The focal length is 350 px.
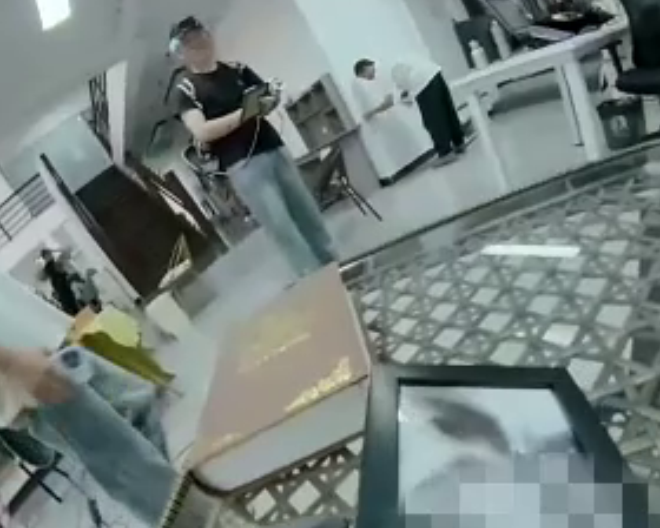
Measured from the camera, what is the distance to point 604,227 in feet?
0.955

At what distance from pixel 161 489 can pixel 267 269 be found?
9.125ft

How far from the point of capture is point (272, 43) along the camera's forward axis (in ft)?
12.177

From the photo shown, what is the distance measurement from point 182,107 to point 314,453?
79.19 inches

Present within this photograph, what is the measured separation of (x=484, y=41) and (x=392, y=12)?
8.808 feet

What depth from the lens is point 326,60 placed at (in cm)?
338.8

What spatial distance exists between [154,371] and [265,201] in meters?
1.329

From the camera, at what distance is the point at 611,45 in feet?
4.796

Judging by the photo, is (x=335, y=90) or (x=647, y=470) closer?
(x=647, y=470)

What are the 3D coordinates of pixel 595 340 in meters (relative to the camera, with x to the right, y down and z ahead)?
(0.176, 0.044, 0.196)

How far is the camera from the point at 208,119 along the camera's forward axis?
1.833 m

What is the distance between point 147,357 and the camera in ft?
7.150

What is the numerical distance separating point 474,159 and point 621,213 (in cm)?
306.4

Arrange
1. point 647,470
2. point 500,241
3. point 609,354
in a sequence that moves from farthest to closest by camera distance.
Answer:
point 500,241 → point 609,354 → point 647,470

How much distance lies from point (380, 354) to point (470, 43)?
1786mm

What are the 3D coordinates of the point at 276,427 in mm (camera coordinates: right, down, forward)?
(-36, 105, 215)

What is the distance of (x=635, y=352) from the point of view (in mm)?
171

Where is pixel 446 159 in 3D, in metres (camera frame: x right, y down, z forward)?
(1.161, -1.100, 3.569)

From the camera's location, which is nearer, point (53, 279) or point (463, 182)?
point (463, 182)

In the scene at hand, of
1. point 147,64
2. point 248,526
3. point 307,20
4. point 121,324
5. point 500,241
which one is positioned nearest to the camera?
point 248,526

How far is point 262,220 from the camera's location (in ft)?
6.759

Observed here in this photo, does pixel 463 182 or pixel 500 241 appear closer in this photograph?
pixel 500 241

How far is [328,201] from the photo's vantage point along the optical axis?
2.882 m
